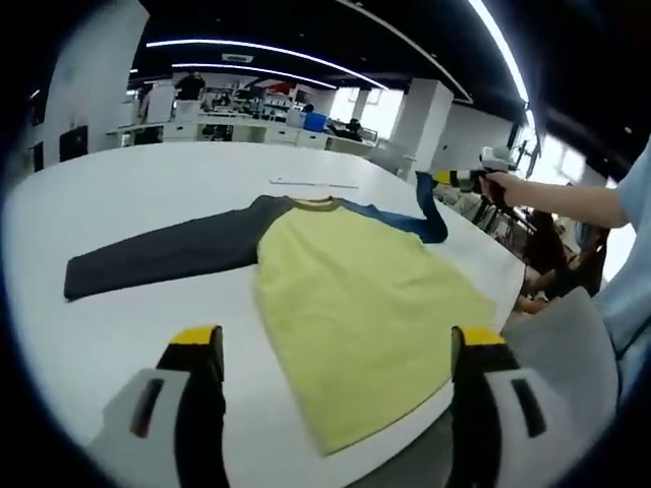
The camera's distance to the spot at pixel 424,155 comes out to 4.117 meters.
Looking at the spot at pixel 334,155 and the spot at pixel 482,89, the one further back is the spot at pixel 482,89.
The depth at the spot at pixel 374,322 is 0.231 meters.
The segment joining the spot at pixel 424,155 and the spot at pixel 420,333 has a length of 4.700 meters.
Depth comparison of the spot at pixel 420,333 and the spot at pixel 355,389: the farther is the spot at pixel 420,333.
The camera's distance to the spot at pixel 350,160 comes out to 1.103 meters.
